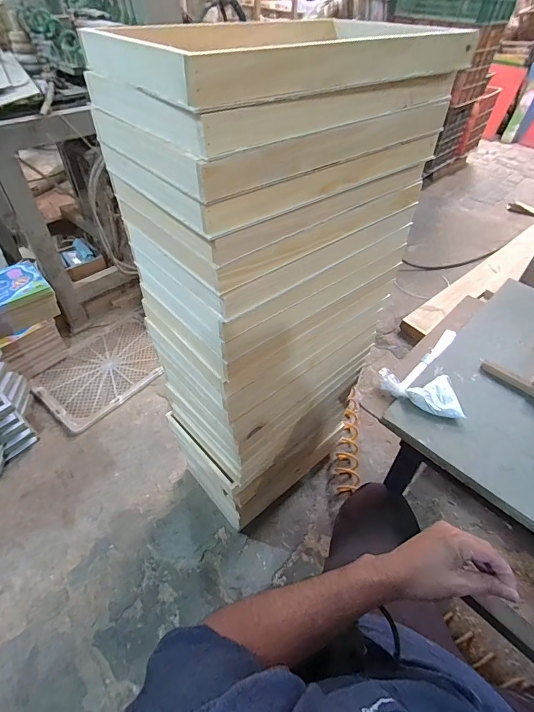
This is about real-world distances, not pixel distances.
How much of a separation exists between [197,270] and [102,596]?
849 millimetres

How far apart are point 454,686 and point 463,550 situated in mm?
154

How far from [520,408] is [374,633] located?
0.469 meters

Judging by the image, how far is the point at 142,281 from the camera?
58.1 centimetres

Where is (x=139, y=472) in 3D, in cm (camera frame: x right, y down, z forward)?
(-37.4, 34.0, 105.7)

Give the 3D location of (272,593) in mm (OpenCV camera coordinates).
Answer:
(6, 259, 393)

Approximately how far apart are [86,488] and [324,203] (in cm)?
99.8

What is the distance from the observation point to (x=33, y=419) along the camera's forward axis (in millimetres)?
1171

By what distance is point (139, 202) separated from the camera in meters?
0.452

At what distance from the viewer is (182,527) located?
95.9 cm

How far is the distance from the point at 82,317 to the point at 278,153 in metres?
1.297

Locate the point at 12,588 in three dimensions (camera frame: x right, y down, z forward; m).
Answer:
(-0.601, 0.550, 0.855)

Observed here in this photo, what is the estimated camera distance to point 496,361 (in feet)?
2.461

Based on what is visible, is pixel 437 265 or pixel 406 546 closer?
pixel 406 546

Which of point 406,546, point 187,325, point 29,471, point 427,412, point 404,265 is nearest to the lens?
point 406,546

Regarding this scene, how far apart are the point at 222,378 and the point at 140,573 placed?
679 millimetres

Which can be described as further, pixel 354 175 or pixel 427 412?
pixel 427 412

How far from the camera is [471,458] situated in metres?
0.597

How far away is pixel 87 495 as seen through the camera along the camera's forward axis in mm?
1008

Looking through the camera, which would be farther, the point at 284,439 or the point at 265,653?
the point at 284,439

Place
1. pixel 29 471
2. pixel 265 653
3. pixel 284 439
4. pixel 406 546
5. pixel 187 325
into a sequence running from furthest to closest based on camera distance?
pixel 29 471, pixel 284 439, pixel 187 325, pixel 406 546, pixel 265 653

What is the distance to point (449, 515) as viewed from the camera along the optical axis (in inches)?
39.50

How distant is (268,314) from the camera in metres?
0.479
